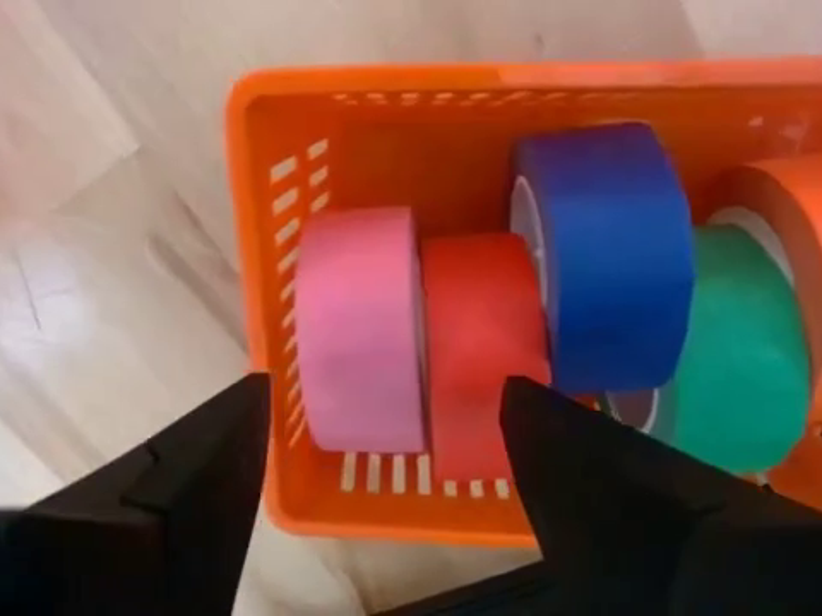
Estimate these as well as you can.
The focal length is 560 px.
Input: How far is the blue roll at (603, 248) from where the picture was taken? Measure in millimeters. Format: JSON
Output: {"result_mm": 99}
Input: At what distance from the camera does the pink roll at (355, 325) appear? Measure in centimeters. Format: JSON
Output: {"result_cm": 10.5}
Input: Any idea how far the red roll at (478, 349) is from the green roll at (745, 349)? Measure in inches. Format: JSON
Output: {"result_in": 1.9}
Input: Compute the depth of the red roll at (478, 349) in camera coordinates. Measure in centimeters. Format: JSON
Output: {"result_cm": 11.0}
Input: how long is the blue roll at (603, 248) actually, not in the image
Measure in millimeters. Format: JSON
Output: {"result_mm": 53}
